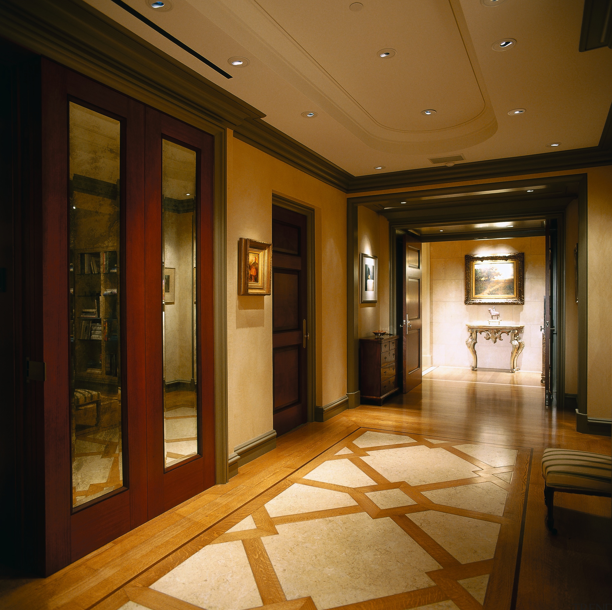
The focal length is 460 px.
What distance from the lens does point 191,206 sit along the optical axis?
3222 millimetres

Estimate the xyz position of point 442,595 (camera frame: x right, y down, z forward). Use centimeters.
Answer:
(63, 134, 215)

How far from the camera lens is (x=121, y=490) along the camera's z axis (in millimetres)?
2687

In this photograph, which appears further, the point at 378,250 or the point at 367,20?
the point at 378,250

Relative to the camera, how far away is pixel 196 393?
3253 mm

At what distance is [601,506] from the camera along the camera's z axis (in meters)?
3.13

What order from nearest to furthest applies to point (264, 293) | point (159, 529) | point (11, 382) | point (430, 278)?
point (11, 382) < point (159, 529) < point (264, 293) < point (430, 278)

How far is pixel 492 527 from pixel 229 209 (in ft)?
9.26

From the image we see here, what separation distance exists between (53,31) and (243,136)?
173 centimetres

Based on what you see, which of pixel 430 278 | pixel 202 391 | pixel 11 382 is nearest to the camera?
pixel 11 382

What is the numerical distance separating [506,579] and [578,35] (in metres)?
2.95

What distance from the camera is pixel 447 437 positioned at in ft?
15.1

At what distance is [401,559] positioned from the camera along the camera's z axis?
2.45 metres

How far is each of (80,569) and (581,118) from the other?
471 cm

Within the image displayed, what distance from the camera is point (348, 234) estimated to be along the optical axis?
585 cm

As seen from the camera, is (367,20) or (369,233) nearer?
(367,20)

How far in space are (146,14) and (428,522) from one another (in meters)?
3.28

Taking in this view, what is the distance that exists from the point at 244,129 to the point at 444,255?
6.43 metres

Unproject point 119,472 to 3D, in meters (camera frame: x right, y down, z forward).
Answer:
(-1.08, 0.96, 2.69)

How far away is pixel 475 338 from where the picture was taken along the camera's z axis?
882 centimetres

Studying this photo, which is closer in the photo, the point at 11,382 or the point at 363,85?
the point at 11,382

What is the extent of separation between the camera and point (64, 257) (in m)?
2.36

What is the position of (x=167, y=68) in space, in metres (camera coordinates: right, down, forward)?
(-0.85, -1.45, 2.85)
